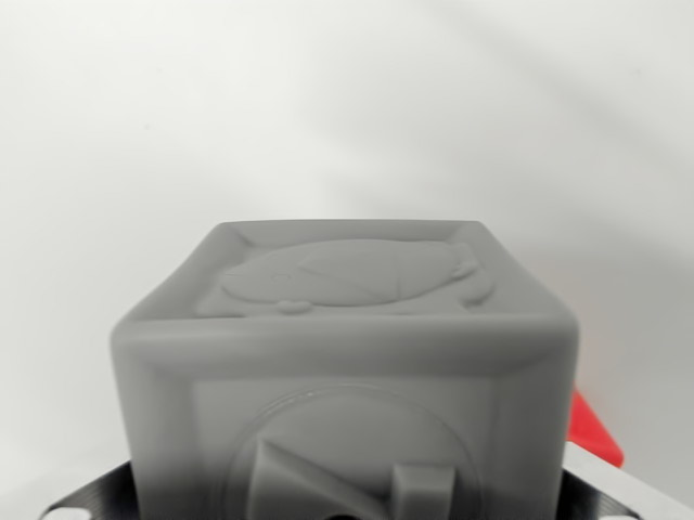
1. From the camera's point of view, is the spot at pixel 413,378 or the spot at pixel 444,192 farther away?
the spot at pixel 444,192
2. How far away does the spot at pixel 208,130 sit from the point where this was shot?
20.2 cm
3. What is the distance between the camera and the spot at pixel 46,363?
22.7 cm
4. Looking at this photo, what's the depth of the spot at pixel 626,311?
22.2 cm
